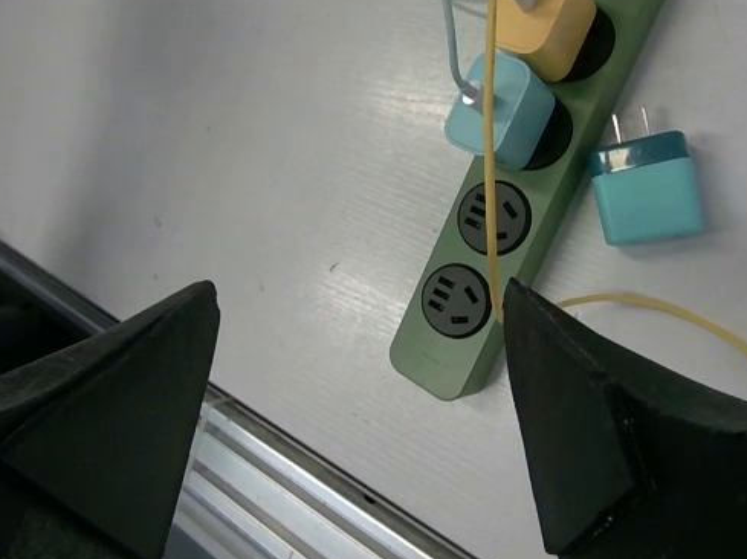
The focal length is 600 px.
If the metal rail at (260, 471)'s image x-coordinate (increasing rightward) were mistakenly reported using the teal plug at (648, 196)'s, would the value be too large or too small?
too large
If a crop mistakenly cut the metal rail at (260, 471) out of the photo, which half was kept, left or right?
right
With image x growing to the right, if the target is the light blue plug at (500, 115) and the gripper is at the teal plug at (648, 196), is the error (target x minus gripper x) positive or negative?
negative
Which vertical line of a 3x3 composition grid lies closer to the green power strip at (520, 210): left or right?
right
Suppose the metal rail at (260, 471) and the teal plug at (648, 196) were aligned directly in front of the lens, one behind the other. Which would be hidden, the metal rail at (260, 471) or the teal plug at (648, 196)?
the metal rail
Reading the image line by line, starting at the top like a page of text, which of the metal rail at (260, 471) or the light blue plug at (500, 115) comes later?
the metal rail
